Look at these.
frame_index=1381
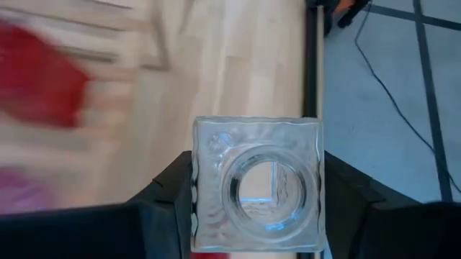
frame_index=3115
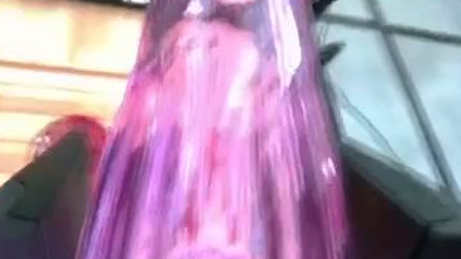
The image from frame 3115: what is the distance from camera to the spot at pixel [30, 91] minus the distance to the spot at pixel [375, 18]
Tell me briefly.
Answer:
Estimated -78.4 inches.
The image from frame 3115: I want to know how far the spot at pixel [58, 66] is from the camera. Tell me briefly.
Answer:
Looks like 14.1 inches.
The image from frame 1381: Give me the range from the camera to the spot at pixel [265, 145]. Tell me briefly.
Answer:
Roughly 3.9 inches from the viewpoint.
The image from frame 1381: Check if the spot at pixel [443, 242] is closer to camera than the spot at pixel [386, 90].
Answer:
Yes
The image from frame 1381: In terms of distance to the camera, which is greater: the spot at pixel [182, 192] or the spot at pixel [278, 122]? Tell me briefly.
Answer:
The spot at pixel [278, 122] is further.
